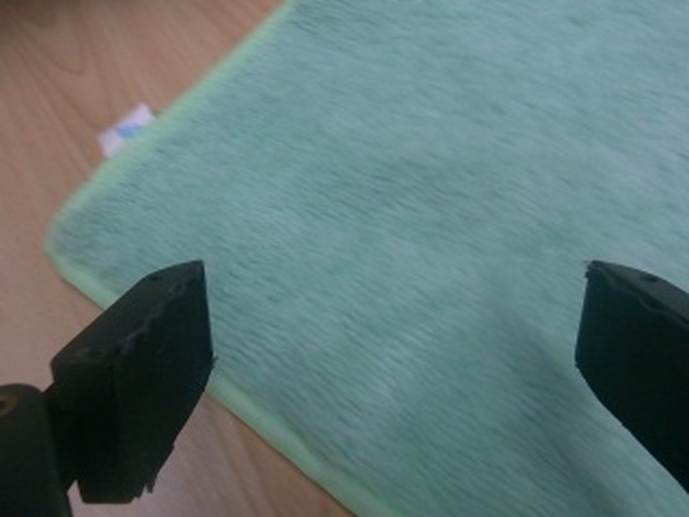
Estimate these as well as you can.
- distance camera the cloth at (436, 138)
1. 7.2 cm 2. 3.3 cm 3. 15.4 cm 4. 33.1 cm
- 3
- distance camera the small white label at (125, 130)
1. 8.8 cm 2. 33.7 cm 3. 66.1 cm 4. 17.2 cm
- 4
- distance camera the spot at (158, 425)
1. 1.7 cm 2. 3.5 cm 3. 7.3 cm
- 3
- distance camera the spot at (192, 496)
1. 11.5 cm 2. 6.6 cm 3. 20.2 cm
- 1
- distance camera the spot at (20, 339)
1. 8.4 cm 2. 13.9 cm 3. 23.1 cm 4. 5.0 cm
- 2
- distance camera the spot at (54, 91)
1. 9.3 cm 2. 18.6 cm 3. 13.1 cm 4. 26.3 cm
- 2
